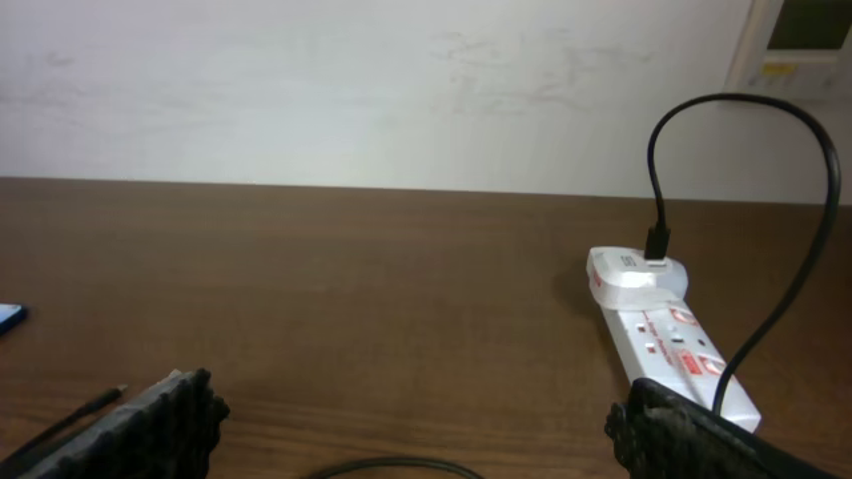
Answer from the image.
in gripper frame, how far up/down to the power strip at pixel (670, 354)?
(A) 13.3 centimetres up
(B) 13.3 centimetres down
B

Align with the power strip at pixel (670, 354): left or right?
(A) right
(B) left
A

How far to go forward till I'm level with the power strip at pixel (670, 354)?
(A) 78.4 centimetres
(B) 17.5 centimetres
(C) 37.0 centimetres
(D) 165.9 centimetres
B

